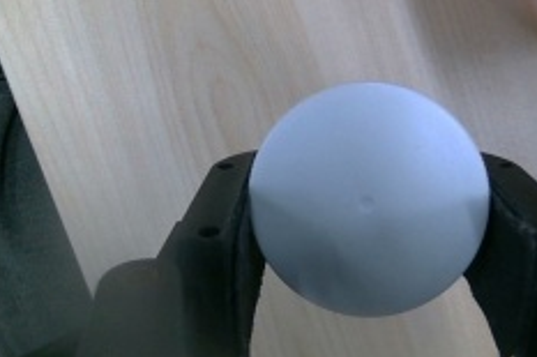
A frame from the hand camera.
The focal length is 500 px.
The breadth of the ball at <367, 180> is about 3.7 cm.
